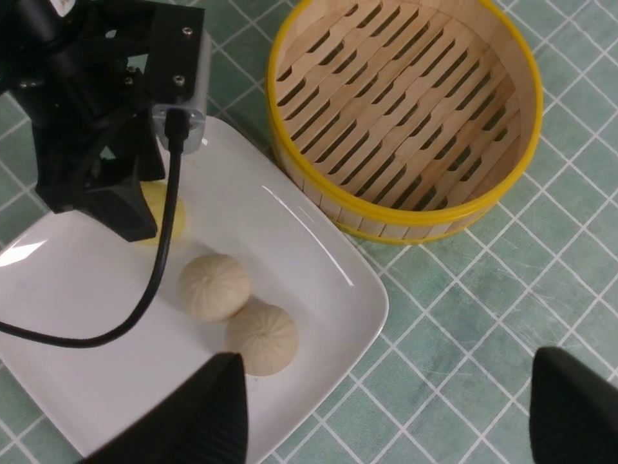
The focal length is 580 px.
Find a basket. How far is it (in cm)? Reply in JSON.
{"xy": [406, 92], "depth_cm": 50.9}
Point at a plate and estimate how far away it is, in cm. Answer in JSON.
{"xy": [60, 285], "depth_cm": 44.3}
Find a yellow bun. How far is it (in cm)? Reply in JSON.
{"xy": [154, 189], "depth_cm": 40.2}
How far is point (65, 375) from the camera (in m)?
0.427
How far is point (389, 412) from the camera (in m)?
0.452
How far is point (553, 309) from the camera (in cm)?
49.5
